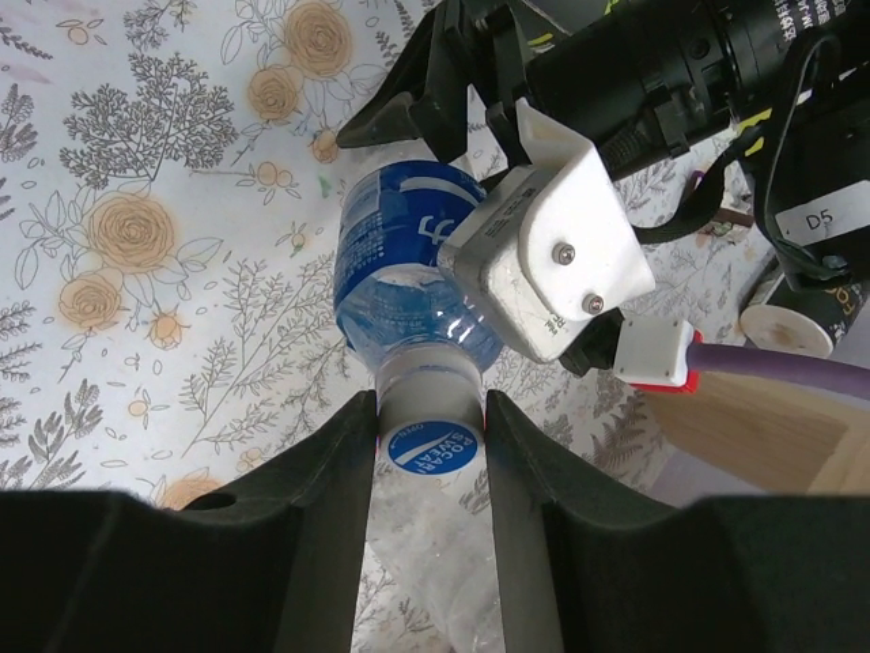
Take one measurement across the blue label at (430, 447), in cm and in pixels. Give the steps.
Actual size: about 2.3 cm
Endpoints: (389, 447), (477, 447)
Size in pixels = 477 - 389 = 88 px
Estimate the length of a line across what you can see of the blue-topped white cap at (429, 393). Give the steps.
Actual size: about 3.5 cm
Endpoints: (429, 344), (429, 474)
Size in pixels = 474 - 344 = 130 px
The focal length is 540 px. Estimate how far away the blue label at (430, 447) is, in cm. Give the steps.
Depth = focal length * actual size / size in pixels = 540 * 2.3 / 88 = 14.1 cm
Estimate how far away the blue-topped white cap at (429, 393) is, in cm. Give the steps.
Depth = focal length * actual size / size in pixels = 540 * 3.5 / 130 = 14.5 cm
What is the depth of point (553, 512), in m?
0.07
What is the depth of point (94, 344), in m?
0.28
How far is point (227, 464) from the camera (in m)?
0.34
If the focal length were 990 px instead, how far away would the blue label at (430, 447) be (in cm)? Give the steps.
Depth = focal length * actual size / size in pixels = 990 * 2.3 / 88 = 25.9 cm
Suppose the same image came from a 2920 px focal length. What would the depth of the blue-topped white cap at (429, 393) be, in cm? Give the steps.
Depth = focal length * actual size / size in pixels = 2920 * 3.5 / 130 = 78.6 cm
